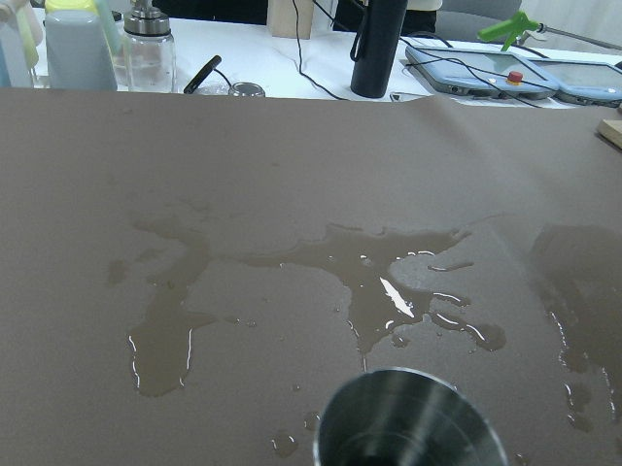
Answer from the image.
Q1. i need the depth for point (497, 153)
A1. It's 20.1in away.

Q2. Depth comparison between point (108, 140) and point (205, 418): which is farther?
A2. Point (108, 140) is further away.

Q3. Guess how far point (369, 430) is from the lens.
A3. Roughly 5.2in.

